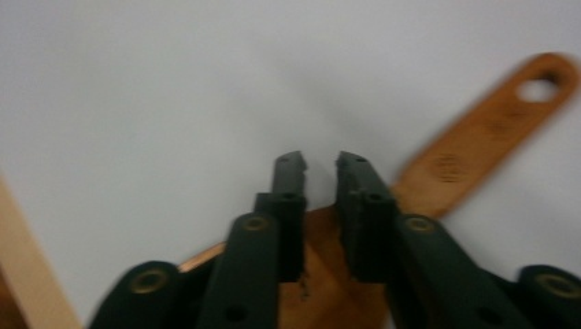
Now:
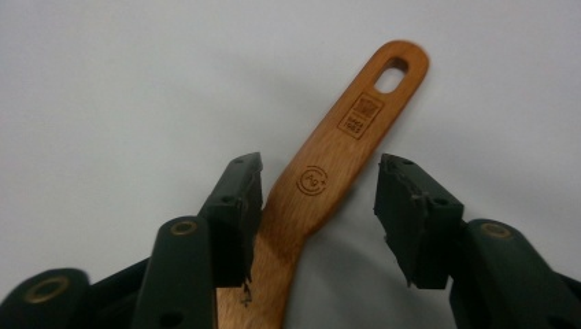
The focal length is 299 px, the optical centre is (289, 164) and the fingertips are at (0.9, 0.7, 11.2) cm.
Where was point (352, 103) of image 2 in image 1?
[498, 106]
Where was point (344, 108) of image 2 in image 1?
[488, 109]
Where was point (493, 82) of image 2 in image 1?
out of view
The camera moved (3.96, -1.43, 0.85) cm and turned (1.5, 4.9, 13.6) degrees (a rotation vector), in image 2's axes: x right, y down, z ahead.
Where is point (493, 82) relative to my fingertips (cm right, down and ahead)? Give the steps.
Same point in image 1: out of view, so can't triangulate
Depth by eye ~ 12.9 cm
Right of the camera = (x - centre x) * depth / focal length = (493 - 289) * 12.9 / 299 = 8.8 cm
Down from the camera = (y - centre y) * depth / focal length = (82 - 164) * 12.9 / 299 = -3.5 cm
From the fingertips = (right, down, depth) - fingertips = (8.8, -3.5, 12.9) - (0.9, 0.7, 11.2) = (7.9, -4.2, 1.7) cm
Is that point where the fingertips would close? no
